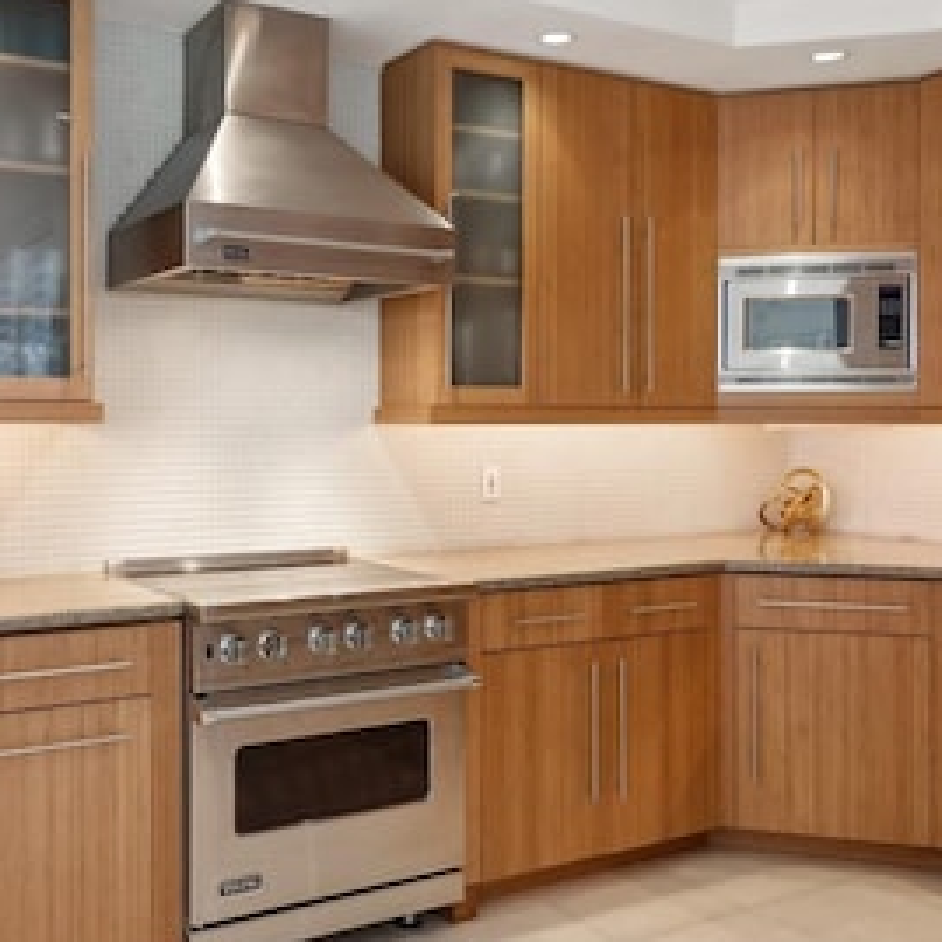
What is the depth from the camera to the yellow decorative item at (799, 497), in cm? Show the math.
Edge pixels: (760, 504), (832, 503)
True size across the line of sight ≈ 25.8 cm
Apparent size = sqrt((832 - 760)^2 + (504 - 503)^2) = 72 px
Focal length ≈ 1210 px
Depth = focal length * true size / apparent size = 1210 * 25.8 / 72 = 433.6 cm
